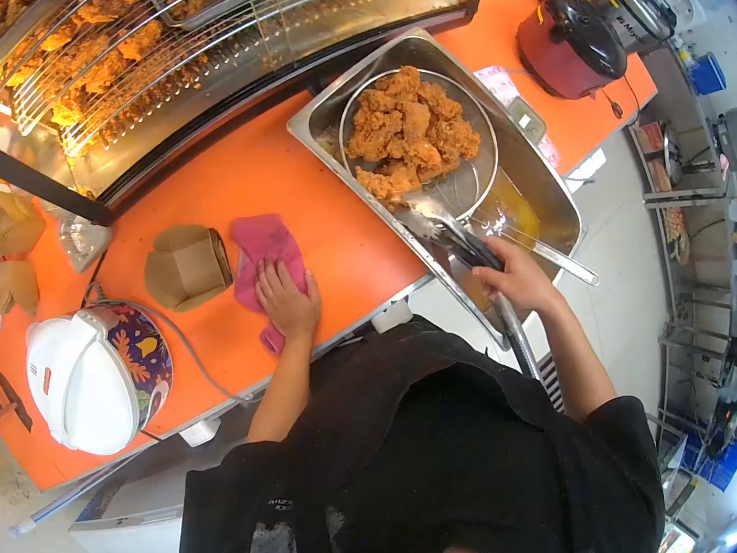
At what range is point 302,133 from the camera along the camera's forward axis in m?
0.441

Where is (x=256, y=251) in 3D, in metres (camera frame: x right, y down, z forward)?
(-0.204, -0.046, 0.563)

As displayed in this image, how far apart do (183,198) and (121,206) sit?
0.533 feet

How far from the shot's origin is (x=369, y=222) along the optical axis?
634mm

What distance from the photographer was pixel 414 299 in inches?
57.75

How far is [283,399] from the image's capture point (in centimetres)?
42.2

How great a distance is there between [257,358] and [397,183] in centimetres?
42.0

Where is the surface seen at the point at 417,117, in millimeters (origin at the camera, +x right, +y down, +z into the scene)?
(87, -259, 480)

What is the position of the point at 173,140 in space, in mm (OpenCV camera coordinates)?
(-294, -215, 400)

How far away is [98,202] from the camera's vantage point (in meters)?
0.383

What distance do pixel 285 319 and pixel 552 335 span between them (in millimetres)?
428

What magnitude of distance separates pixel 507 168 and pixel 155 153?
655 mm

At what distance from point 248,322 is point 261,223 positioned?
0.191m

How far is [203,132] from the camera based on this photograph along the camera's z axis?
0.420m

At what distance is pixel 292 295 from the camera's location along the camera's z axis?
545 millimetres

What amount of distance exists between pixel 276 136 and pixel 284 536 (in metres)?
0.625

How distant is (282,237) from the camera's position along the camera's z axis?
57.0 cm

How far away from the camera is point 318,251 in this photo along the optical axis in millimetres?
627
